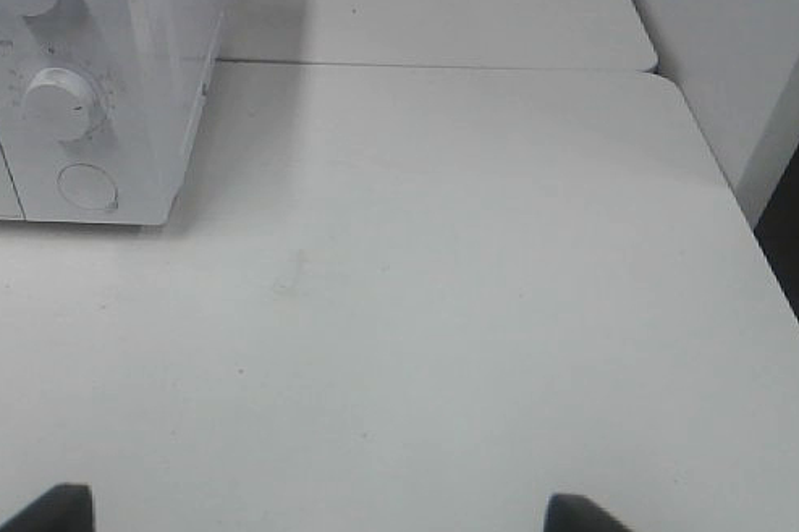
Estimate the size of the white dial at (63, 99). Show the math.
Physical size ~ 4.0 cm
Endpoints: (63, 68), (63, 141)
Size in the image = 141 - 68 = 73 px
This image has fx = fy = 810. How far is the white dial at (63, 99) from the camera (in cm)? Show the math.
Distance from the camera = focal length * physical size / size in the image = 810 * 4.0 / 73 = 44.4 cm
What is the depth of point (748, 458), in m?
0.43
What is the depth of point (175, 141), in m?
0.53
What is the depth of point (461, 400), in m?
0.45
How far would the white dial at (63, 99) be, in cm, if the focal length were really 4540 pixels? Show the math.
Distance from the camera = focal length * physical size / size in the image = 4540 * 4.0 / 73 = 248.8 cm
